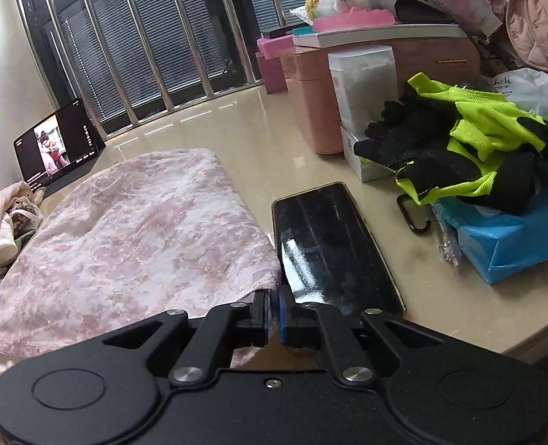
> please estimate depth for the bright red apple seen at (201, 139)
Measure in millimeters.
Can't see any bright red apple
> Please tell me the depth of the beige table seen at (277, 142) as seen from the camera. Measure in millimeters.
397 millimetres
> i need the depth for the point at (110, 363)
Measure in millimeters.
53 millimetres
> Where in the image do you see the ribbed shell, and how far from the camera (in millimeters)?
Not in this picture
